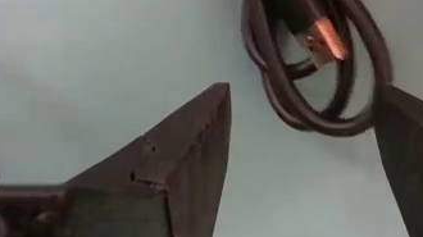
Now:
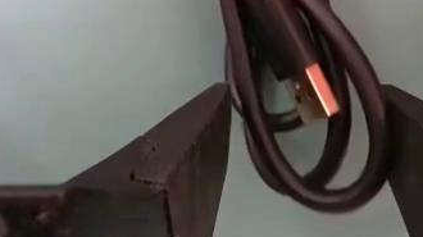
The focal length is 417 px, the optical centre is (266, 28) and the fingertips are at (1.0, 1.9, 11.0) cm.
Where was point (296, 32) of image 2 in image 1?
out of view
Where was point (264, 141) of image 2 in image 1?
[280, 86]
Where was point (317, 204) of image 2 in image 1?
[331, 130]
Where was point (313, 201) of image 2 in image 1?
[328, 129]
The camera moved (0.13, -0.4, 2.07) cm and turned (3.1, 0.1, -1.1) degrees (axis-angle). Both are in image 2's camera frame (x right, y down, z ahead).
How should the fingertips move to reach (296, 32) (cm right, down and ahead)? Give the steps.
Same point in image 1: out of view, so can't triangulate
Depth by eye ~ 9.8 cm
Right of the camera = (x - centre x) * depth / focal length = (296 - 266) * 9.8 / 417 = 0.7 cm
Down from the camera = (y - centre y) * depth / focal length = (32 - 28) * 9.8 / 417 = 0.1 cm
Offset = (right, down, depth) - fingertips = (0.7, 0.1, 9.8) - (1.0, 1.9, 11.0) = (-0.3, -1.8, -1.2) cm
Between the fingers? no
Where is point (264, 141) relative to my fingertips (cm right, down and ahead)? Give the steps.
Same point in image 1: (280, 86)
Lens distortion: small
With the camera's turn undone = (280, 86) rotated by (-3.1, -0.1, 1.1) degrees = (278, 109)
Disparity in y = 109 - 141 = -32 px
Pixels from centre = 109 - 28 = 81 px
Depth = (focal length * move down - pixels from centre * move ahead) / disparity = (417 * (-0.4) - 81 * 2.07) / (-32) = (-166.8 - 167.67) / (-32) = -334.47 / (-32) = 10.5 cm
Right of the camera = (x - centre x) * depth / focal length = (264 - 266) * 10.5 / 417 = -0.1 cm
Down from the camera = (y - centre y) * depth / focal length = (141 - 28) * 10.5 / 417 = 2.8 cm
Offset = (right, down, depth) - fingertips = (-0.1, 2.8, 10.5) - (1.0, 1.9, 11.0) = (-1.1, 0.9, -0.5) cm
Between the fingers? yes
